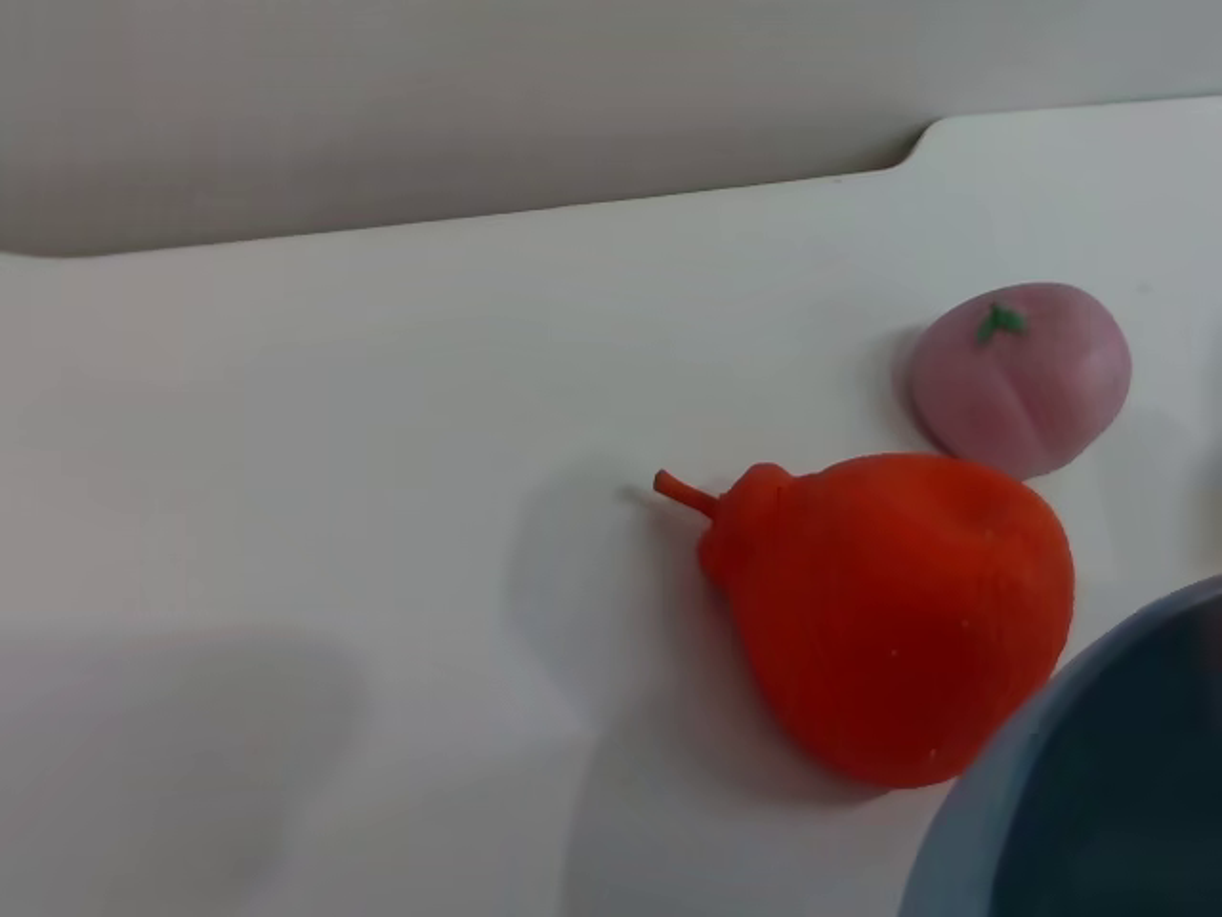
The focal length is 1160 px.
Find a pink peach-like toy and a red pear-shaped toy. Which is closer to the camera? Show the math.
Pink peach-like toy: pixel (1018, 375), depth ≈ 35.5 cm
Red pear-shaped toy: pixel (888, 612), depth ≈ 25.8 cm
Compare the depths: 25.8 < 35.5
Answer: red pear-shaped toy
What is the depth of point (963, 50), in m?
0.445
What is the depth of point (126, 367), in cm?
28.7
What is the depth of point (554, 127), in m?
0.371
